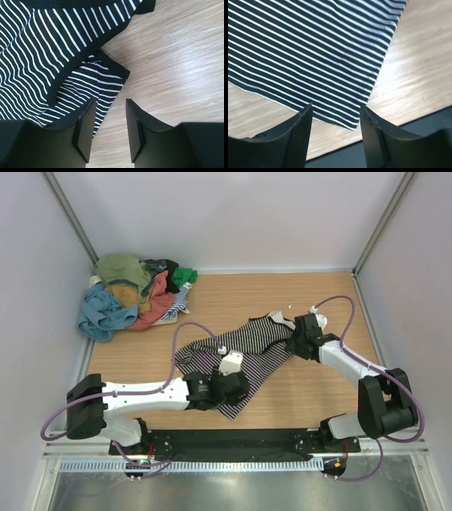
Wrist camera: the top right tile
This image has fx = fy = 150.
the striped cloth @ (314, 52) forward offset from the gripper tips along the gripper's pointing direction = 10.8 cm
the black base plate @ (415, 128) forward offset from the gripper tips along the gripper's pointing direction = 3.3 cm
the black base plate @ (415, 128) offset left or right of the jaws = right: 13.8 cm
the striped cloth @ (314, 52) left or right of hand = left
